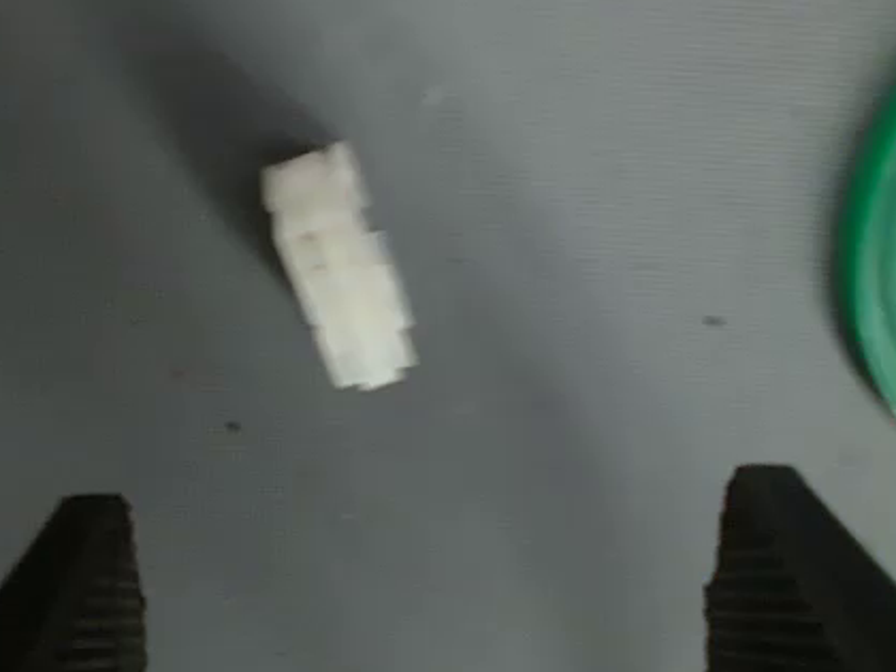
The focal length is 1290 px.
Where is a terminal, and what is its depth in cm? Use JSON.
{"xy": [342, 265], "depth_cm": 16.5}
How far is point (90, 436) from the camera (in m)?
0.192
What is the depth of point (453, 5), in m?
0.174
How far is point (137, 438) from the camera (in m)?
0.193
